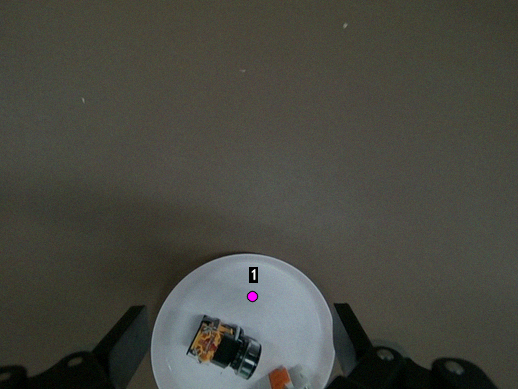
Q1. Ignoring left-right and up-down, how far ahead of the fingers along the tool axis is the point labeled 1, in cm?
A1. 15.7

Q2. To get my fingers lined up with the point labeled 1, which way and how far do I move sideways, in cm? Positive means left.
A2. -0.3

